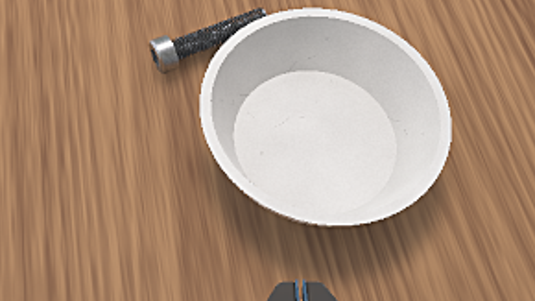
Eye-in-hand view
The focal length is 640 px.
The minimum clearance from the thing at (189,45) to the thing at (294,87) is 1 centimetre.
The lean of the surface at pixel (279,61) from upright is 24°.
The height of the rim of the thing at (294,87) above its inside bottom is 2 centimetres.
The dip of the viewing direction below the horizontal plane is 61°.
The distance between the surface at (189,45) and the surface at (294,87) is 4 centimetres.
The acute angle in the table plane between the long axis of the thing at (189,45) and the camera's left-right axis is 29°.
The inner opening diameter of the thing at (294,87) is 7 centimetres.
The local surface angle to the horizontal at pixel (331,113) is 0°.
